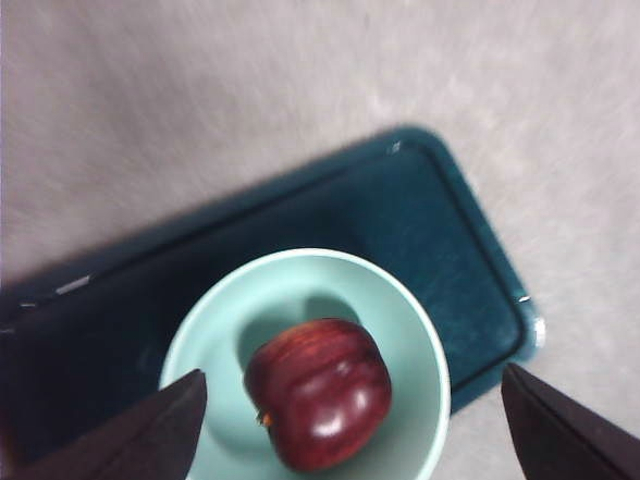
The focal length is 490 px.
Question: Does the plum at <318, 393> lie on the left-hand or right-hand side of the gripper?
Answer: left

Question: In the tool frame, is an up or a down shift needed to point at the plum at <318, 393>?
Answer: down

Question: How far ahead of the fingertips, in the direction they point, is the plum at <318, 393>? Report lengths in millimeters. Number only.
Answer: 72

